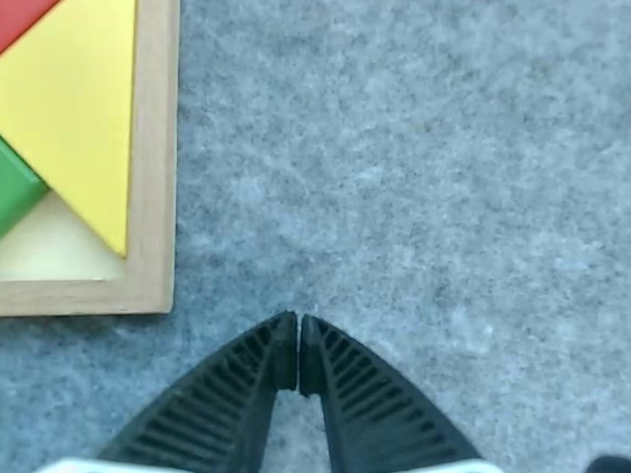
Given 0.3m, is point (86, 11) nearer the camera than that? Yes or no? yes
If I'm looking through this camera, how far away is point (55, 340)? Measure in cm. 13.8cm
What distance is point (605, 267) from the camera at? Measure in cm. 13.6cm
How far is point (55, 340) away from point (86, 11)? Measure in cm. 9.5cm
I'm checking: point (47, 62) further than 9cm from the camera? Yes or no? yes
